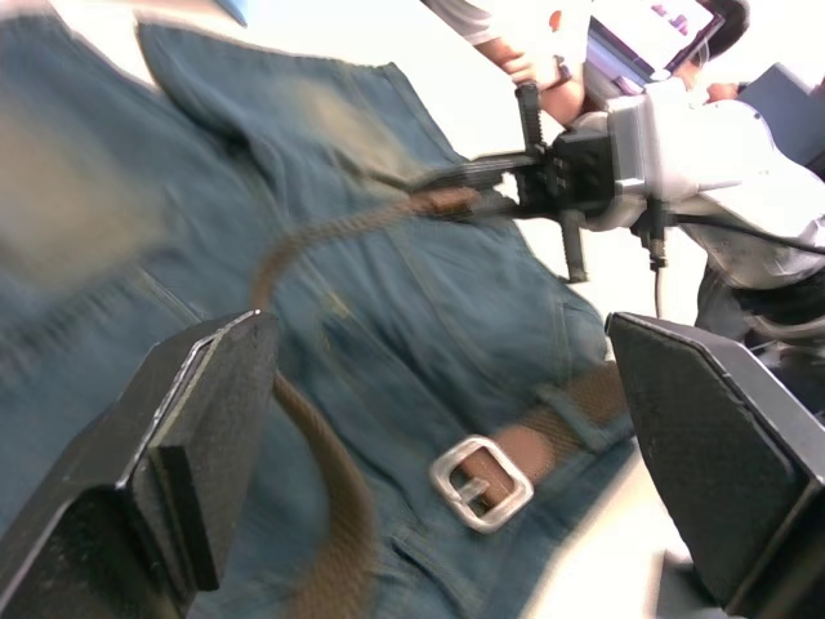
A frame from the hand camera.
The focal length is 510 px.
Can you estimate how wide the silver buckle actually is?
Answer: 0.050 m.
